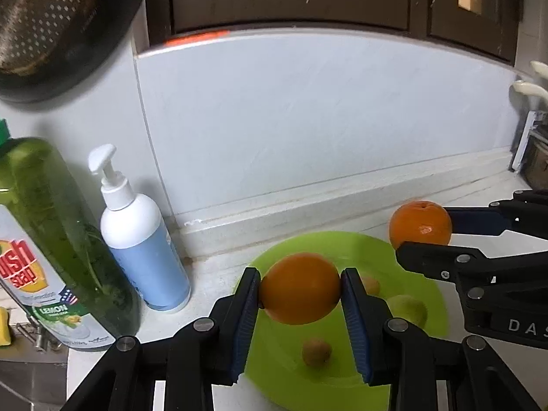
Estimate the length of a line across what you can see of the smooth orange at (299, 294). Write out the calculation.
True size ≈ 3.1 cm
Edges: (295, 253), (303, 323)
Size in the image = √((303 − 295)² + (323 − 253)²) = 70 px
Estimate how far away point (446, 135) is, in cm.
39.2
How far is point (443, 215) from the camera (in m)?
0.153
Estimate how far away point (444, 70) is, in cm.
31.5
